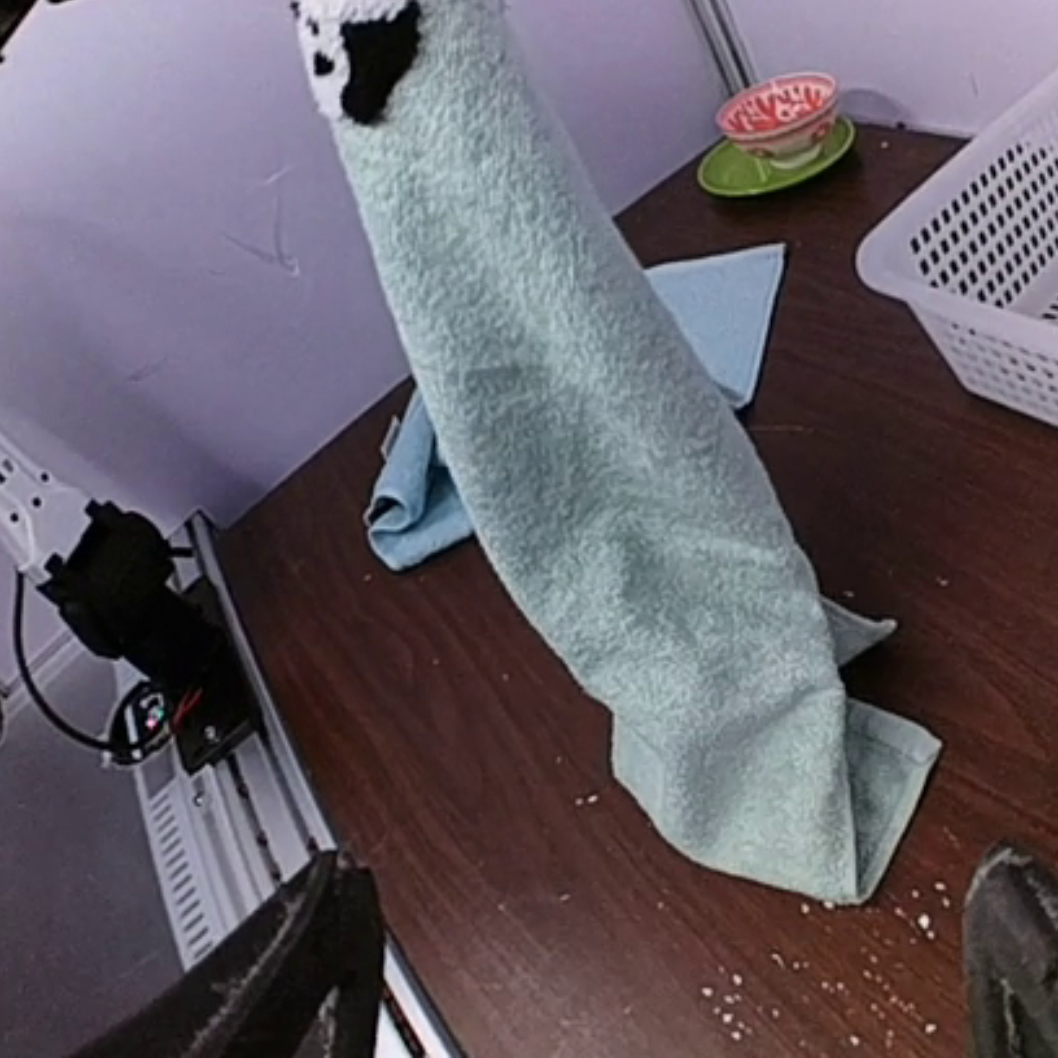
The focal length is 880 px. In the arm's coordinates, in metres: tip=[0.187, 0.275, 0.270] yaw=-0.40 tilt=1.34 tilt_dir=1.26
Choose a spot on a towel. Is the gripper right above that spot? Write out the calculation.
Towel: pixel (631, 527)
Going straight down, the gripper lands: below the picture
Error right in the picture ≈ -0.044 m
Error up in the picture ≈ 0.161 m
Picture right, in the arm's axes = (cos(yaw), sin(yaw)) = (cos(-0.40), sin(-0.40)) = (0.921, -0.389)
Picture up, in the arm's axes = (-sin(yaw), cos(yaw)) = (0.389, 0.921)
Move = error right × picture right + error up × picture up = -0.044 × (0.921, -0.389) + 0.161 × (0.389, 0.921) = (0.022, 0.165) m
New position = tip + move = (0.187, 0.275) + (0.022, 0.165) = (0.209, 0.440) m
Distance to move = √(0.022² + 0.165²) = 0.166 m
Lined up (within 0.02 m)? 0.166 ≥ 0.02, so no
